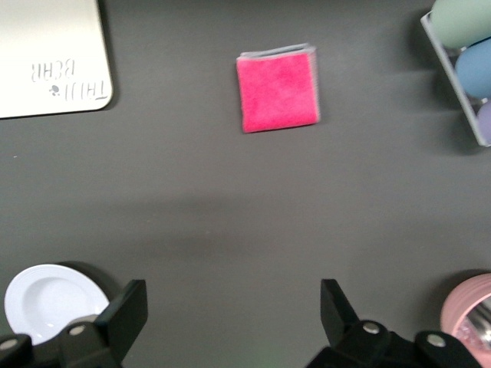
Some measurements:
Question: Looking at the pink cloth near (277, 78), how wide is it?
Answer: 12 cm.

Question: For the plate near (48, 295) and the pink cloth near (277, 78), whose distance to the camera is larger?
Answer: The plate.

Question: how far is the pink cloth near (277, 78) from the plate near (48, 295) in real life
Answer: 62 cm.

